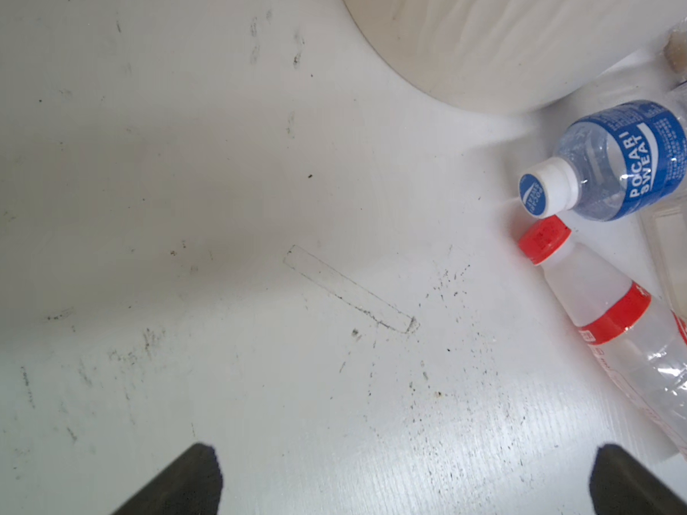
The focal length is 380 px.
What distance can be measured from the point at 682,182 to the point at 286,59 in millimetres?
251

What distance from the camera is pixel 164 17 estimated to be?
9.30 inches

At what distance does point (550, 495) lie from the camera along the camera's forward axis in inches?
9.01

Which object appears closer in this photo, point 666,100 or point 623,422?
point 666,100

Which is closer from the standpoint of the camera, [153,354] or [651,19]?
[651,19]

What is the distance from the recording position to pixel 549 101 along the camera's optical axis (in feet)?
0.769

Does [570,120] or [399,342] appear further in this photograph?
[570,120]

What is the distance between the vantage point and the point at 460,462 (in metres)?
0.227

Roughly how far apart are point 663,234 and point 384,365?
0.738ft

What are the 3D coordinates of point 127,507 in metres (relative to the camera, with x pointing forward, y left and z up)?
(0.082, 0.040, -0.044)

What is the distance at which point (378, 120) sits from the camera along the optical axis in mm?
240

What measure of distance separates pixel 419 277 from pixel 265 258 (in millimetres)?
91

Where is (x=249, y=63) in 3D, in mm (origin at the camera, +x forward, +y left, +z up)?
(238, 53, 108)

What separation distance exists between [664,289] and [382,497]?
0.238m

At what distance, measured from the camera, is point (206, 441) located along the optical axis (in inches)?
8.66

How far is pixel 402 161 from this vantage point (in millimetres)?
239

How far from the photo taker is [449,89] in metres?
0.227

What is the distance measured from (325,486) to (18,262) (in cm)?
19.1

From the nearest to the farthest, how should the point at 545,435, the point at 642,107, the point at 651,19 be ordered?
the point at 651,19, the point at 642,107, the point at 545,435

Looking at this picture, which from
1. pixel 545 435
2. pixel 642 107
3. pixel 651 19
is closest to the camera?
pixel 651 19

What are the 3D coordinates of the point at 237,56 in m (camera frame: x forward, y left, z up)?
(0.237, 0.060, 0.112)

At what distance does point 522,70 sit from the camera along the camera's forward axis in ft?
0.613

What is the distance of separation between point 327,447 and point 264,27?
0.235m
